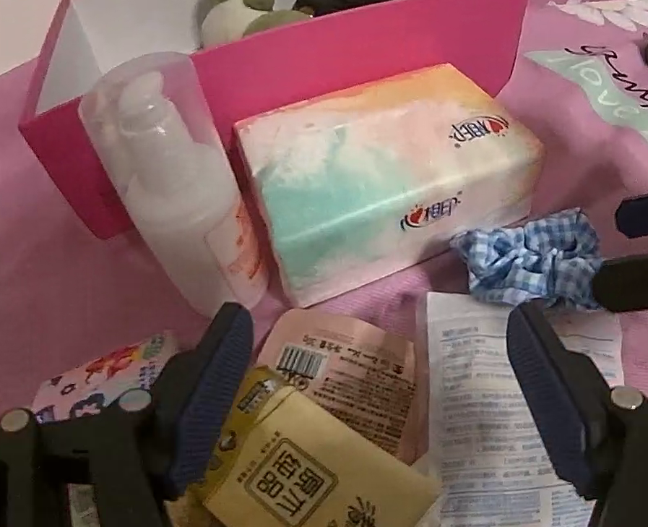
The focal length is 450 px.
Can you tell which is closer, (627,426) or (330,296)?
(627,426)

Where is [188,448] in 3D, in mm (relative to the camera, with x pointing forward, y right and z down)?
(77, -26, 36)

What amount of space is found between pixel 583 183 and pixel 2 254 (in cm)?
37.3

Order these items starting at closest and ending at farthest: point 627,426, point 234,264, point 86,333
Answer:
1. point 627,426
2. point 234,264
3. point 86,333

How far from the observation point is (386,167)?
17.1 cm

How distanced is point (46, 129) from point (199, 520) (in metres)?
0.174

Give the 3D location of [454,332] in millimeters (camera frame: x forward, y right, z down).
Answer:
(164, 49, 27)

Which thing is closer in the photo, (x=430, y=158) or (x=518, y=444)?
(x=518, y=444)

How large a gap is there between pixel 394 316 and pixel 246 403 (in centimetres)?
8.0

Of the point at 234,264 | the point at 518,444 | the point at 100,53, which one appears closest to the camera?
the point at 518,444

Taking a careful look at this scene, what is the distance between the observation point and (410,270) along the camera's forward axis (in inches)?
8.01

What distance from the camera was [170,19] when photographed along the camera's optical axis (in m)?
0.303

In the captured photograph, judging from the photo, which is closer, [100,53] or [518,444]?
[518,444]

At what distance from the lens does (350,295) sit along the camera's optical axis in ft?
0.655

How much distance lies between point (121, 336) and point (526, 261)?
18.7 centimetres

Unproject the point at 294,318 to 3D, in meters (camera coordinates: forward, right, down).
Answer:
(0.184, -0.012, 0.023)

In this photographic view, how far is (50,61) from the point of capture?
0.208 meters

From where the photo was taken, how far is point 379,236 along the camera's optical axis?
0.175 meters

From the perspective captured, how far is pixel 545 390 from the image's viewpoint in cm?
8.6

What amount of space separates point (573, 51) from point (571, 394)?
351mm

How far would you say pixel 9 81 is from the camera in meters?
0.299

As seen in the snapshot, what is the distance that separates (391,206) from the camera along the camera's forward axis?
166 millimetres

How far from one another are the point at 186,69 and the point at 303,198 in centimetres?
6.5
